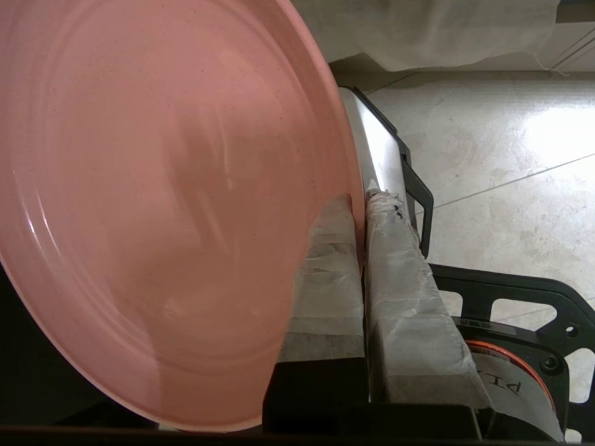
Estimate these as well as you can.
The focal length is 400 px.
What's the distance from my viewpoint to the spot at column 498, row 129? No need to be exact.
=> Approximately 88 centimetres.
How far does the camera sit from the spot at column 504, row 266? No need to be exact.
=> Approximately 92 centimetres.
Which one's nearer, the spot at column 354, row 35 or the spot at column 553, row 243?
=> The spot at column 354, row 35.
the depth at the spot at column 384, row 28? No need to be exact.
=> Approximately 56 centimetres.
